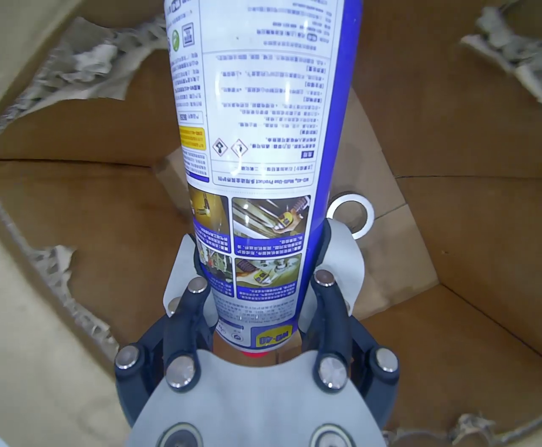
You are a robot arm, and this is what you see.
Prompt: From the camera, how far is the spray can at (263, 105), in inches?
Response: approx. 2.2 in

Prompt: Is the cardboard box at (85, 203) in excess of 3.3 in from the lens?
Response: yep

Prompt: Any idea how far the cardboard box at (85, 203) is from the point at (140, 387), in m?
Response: approx. 0.128 m

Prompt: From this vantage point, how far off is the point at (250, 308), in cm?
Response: approx. 9.3 cm

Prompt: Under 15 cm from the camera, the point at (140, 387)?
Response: yep

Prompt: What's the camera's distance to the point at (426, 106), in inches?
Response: approx. 4.6 in

